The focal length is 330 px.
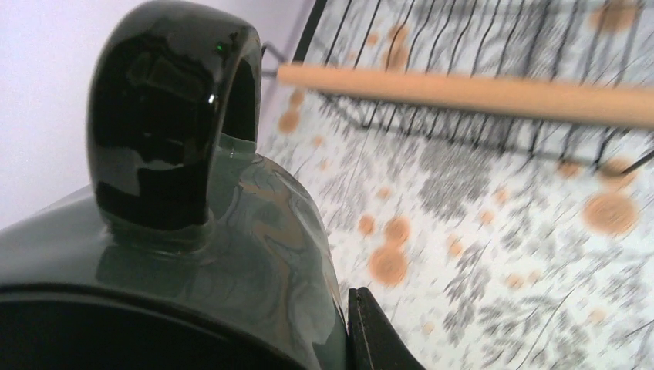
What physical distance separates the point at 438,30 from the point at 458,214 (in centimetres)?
25.1

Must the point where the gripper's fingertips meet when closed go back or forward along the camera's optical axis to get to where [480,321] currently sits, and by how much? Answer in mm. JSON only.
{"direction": "forward", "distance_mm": 239}

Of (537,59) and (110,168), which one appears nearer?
(110,168)

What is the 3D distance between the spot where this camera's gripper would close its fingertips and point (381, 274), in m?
0.31

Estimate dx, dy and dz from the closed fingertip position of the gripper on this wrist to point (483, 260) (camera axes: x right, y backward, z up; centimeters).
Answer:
(16.1, -25.2, -4.6)

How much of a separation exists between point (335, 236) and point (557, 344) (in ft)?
0.83

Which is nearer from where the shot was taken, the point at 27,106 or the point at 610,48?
the point at 27,106

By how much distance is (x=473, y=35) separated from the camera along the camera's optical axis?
420 mm

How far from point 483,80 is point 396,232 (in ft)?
0.77

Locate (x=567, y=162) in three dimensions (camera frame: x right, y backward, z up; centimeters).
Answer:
(24.3, -33.7, 2.2)

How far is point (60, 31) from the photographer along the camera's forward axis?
292 mm

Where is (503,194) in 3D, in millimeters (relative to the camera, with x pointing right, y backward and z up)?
(188, -356, -11)

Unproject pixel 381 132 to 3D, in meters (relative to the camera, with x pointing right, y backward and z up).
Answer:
(0.070, -0.443, 0.069)

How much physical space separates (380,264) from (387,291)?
1.27 inches

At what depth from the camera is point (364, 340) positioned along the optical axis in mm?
62

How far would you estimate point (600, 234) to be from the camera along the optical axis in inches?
12.16

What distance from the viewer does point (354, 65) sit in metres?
0.49

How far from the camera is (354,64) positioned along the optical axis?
0.49 meters

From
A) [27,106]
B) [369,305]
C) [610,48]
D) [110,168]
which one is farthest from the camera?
[610,48]

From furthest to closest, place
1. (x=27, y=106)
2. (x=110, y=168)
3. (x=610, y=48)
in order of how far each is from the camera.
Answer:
(x=610, y=48), (x=27, y=106), (x=110, y=168)

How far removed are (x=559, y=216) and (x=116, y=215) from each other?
0.38m

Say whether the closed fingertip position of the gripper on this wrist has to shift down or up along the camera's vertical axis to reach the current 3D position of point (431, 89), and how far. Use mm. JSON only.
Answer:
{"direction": "up", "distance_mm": 94}

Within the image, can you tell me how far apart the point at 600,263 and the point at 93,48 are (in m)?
0.52

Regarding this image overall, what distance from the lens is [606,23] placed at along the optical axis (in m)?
0.35

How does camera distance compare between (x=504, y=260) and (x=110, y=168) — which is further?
(x=504, y=260)

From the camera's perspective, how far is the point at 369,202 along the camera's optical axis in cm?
42.4

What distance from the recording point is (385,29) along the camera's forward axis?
48.5cm
